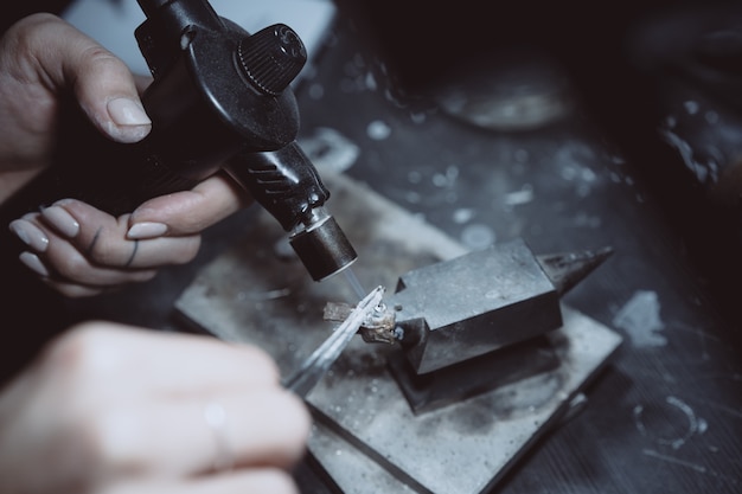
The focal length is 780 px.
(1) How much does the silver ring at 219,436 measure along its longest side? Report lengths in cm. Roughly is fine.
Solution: 2 cm
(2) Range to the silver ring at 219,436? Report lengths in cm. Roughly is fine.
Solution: 20 cm
